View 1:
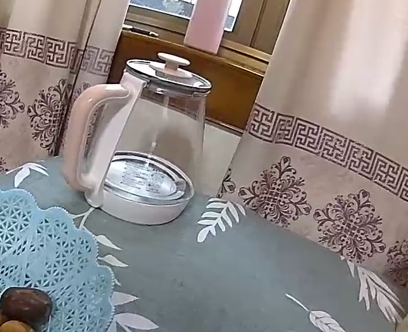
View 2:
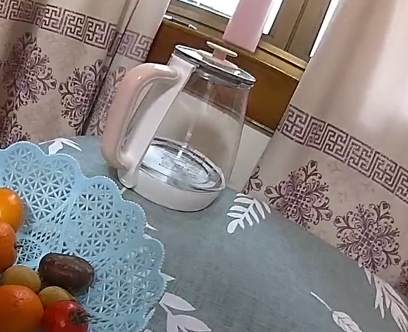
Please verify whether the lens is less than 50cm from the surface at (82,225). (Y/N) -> Y
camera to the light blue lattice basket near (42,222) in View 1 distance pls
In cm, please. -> Around 30.3cm.
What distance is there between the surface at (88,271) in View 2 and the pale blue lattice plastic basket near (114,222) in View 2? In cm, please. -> Around 5.9cm.
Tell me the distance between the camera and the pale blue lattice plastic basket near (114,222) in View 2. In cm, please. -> Estimated at 29.6cm.
